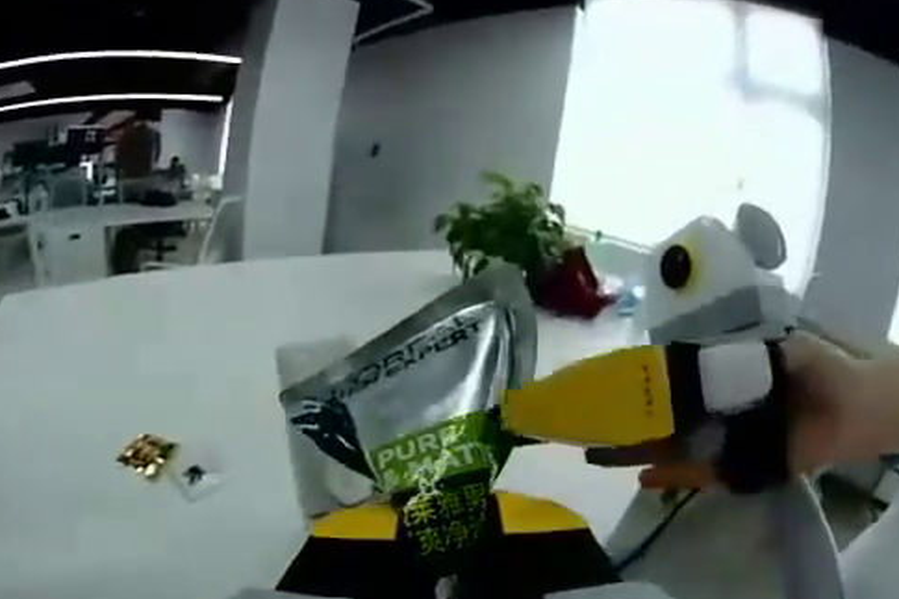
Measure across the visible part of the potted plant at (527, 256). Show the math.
Actual span ≈ 44.1 cm
Edge pixels: (476, 204), (584, 316)
Apparent span = sqrt((584 - 476)^2 + (316 - 204)^2) = 156 px
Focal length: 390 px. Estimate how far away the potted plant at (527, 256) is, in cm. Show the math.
Distance = focal length * actual span / apparent span = 390 * 44.1 / 156 = 110.2 cm
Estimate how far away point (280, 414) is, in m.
0.46
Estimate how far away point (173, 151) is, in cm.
397.1
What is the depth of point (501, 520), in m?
0.09
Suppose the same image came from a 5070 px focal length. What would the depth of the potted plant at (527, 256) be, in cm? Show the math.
Distance = focal length * actual span / apparent span = 5070 * 44.1 / 156 = 1433.2 cm
